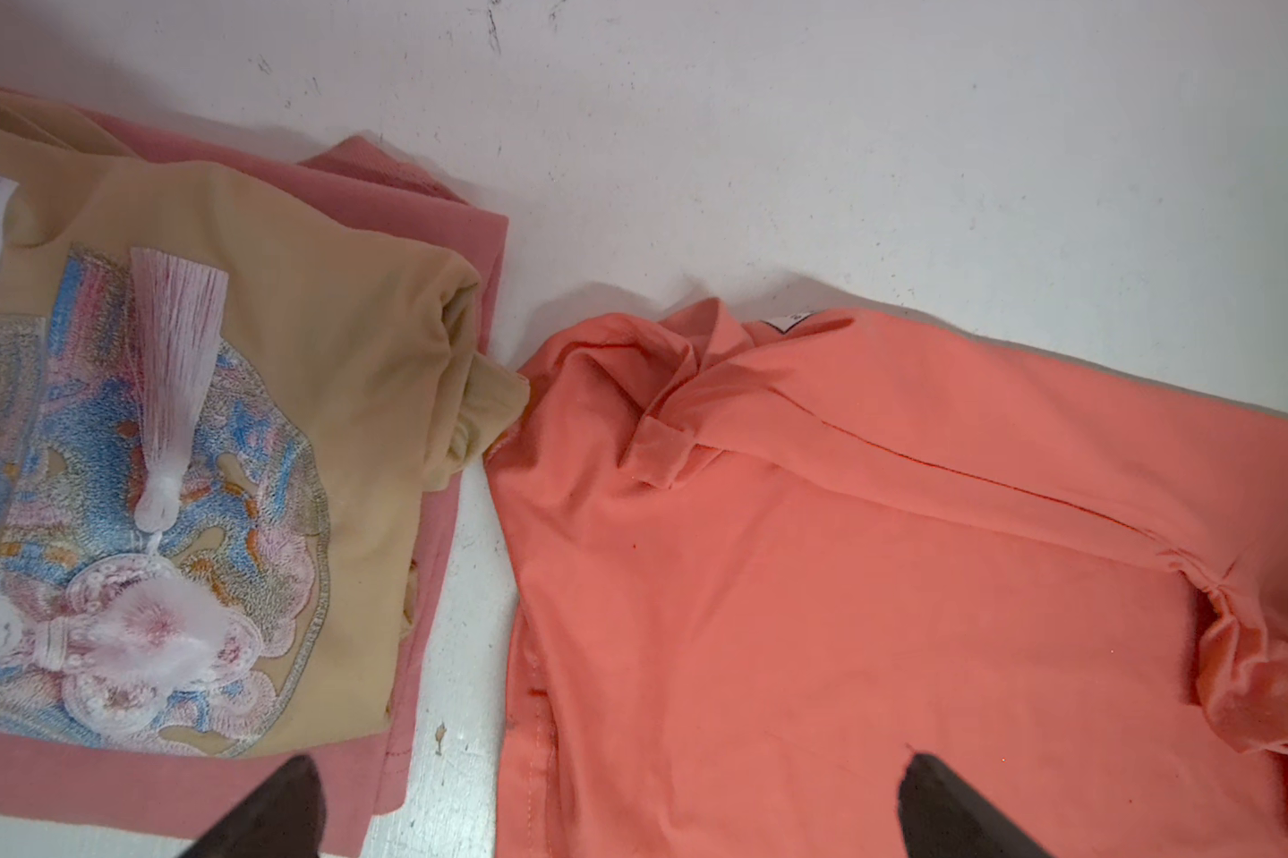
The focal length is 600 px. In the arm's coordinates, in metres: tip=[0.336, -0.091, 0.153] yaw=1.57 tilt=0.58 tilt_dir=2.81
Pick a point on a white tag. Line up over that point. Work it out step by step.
White tag: at (789, 322)
Going straight down, the gripper lands at: (528, 635)
Error right in the image ≈ 0.113 m
Error up in the image ≈ 0.118 m
Image right, in the arm's axes = (cos(yaw), sin(yaw)) = (cos(1.57), sin(1.57)) = (0.001, 1.000)
Image up, in the arm's axes = (-sin(yaw), cos(yaw)) = (-1.000, 0.001)
Move = error right * image right + error up * image up = 0.113 * (0.001, 1.000) + 0.118 * (-1.000, 0.001) = (-0.118, 0.113) m
Goal = tip + move = (0.336, -0.091) + (-0.118, 0.113) = (0.218, 0.022) m
Distance to move = sqrt((-0.118)^2 + 0.113^2) = 0.163 m
Lined up to begin with (within 0.02 m)? 0.163 >= 0.02, so no
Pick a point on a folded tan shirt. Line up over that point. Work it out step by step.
Folded tan shirt: at (213, 298)
Going straight down, the gripper lands at: (528, 635)
Error right in the image ≈ -0.094 m
Error up in the image ≈ 0.100 m
Image right, in the arm's axes = (cos(yaw), sin(yaw)) = (cos(1.57), sin(1.57)) = (0.001, 1.000)
Image up, in the arm's axes = (-sin(yaw), cos(yaw)) = (-1.000, 0.001)
Move = error right * image right + error up * image up = -0.094 * (0.001, 1.000) + 0.100 * (-1.000, 0.001) = (-0.100, -0.094) m
Goal = tip + move = (0.336, -0.091) + (-0.100, -0.094) = (0.236, -0.185) m
Distance to move = sqrt((-0.100)^2 + (-0.094)^2) = 0.137 m
Lined up to begin with (within 0.02 m)? 0.137 >= 0.02, so no
